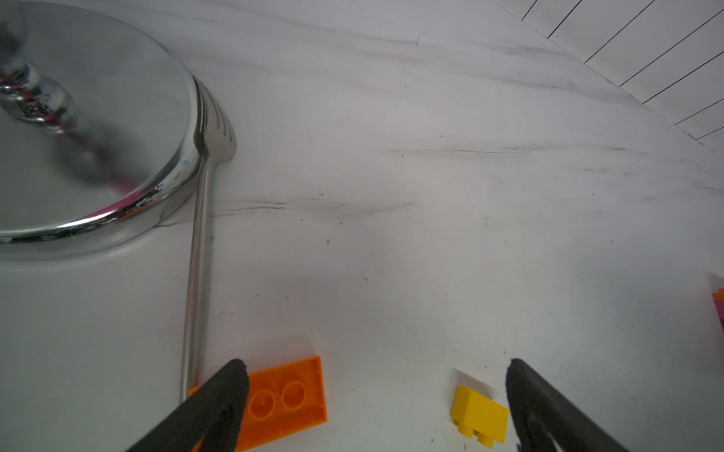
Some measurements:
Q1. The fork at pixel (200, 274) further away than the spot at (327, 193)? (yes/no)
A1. No.

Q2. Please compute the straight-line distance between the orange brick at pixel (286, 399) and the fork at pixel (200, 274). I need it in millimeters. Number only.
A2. 83

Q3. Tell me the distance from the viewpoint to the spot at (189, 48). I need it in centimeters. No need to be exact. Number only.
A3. 19

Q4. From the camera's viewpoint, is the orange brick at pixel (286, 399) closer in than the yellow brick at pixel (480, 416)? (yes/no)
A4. Yes.

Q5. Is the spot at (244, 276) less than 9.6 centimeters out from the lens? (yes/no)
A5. No.

